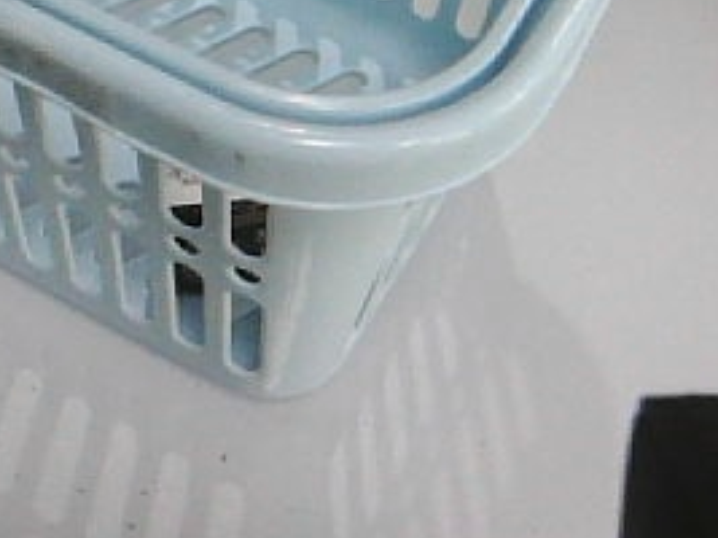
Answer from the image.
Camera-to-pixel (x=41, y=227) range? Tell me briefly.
427 mm.

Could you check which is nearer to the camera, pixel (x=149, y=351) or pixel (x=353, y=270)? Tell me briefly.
pixel (x=353, y=270)

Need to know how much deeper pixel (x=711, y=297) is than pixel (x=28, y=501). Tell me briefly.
About 74 mm.

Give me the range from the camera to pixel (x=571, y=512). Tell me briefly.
Estimated at 440 mm.

